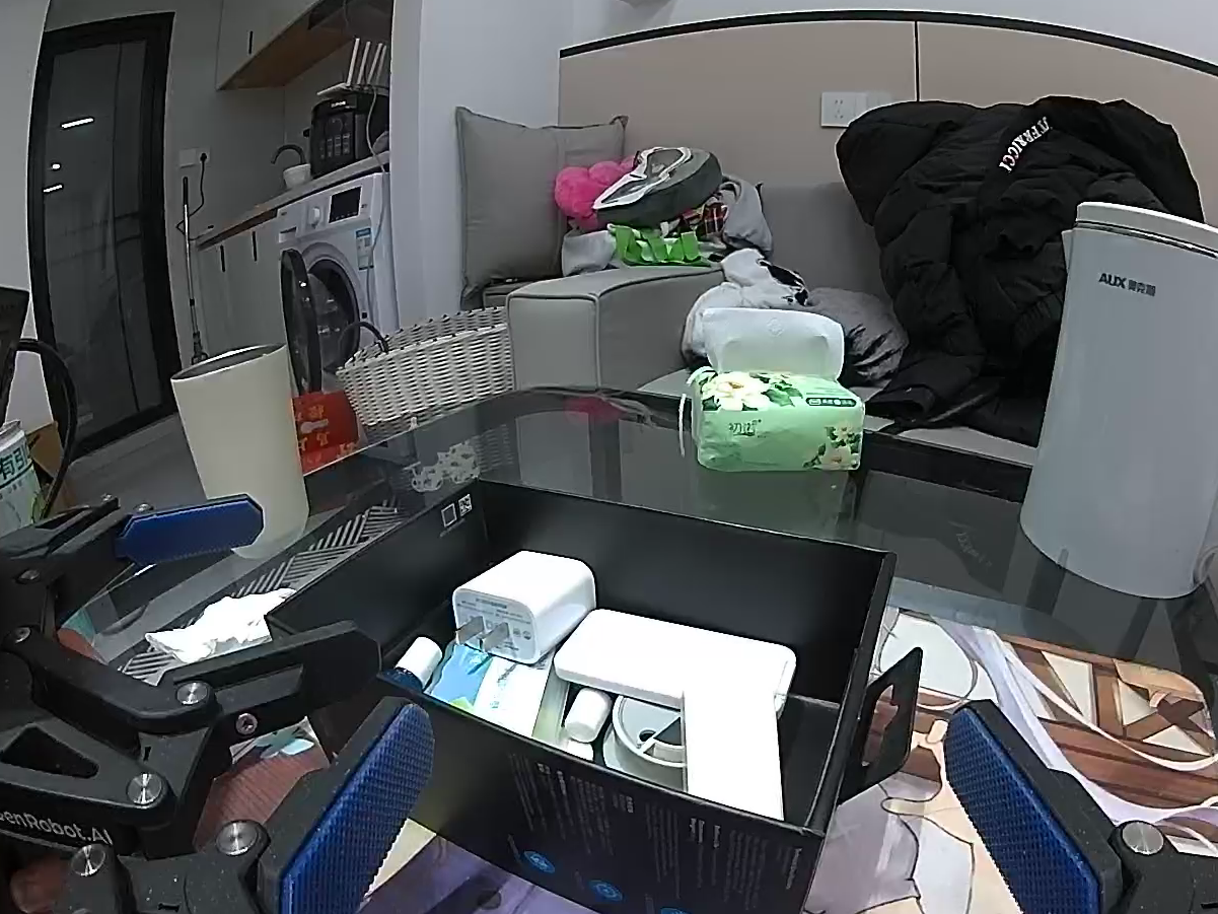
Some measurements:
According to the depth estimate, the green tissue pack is 43 centimetres from the camera.
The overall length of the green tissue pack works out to 12 centimetres.
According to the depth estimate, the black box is 12 centimetres from the camera.
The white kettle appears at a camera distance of 24 centimetres.
